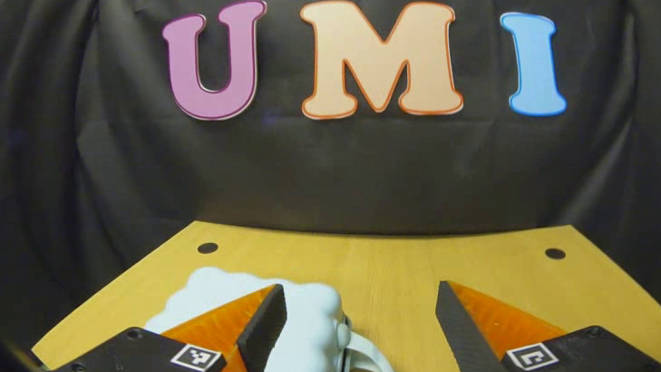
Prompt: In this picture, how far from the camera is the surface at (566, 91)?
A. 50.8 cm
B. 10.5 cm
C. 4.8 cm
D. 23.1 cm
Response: A. 50.8 cm

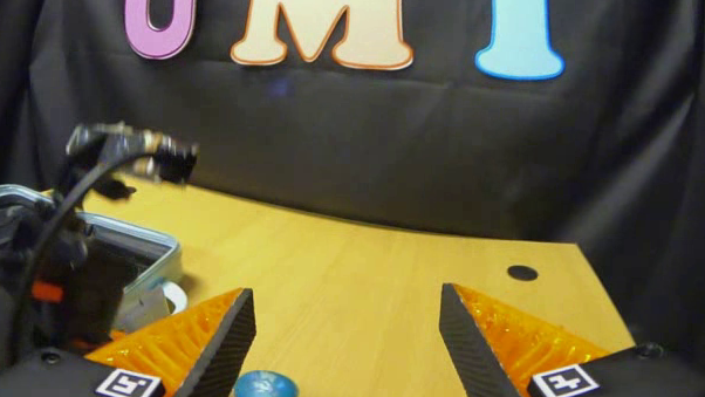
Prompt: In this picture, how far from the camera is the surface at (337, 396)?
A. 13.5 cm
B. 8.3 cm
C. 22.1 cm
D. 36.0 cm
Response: D. 36.0 cm

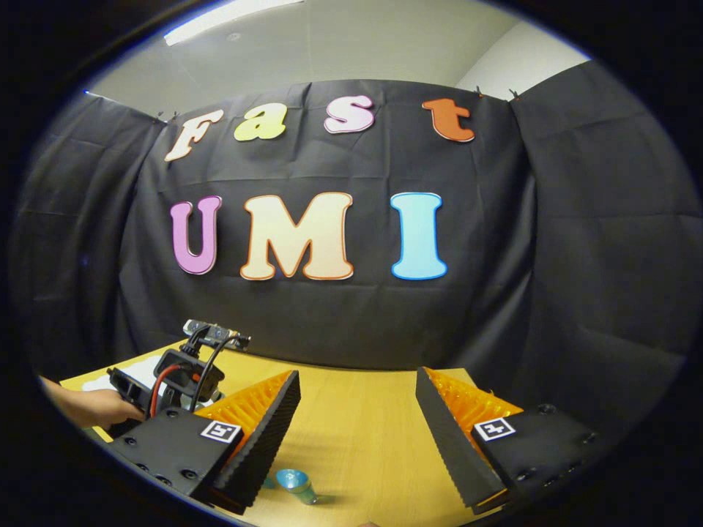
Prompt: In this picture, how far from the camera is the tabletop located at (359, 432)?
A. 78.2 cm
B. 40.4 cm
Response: B. 40.4 cm

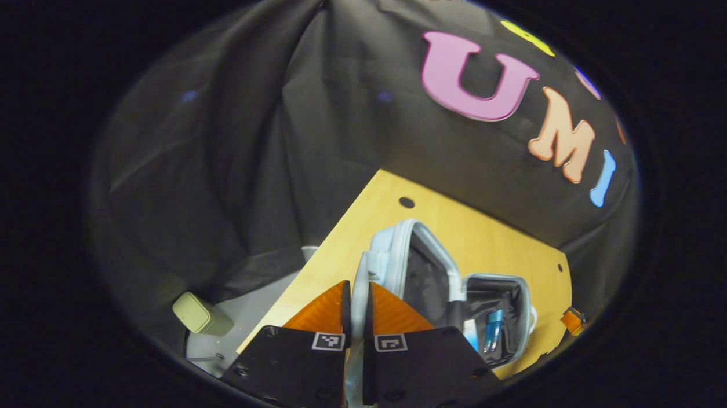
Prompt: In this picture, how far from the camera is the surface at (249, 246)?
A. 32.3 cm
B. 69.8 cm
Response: B. 69.8 cm

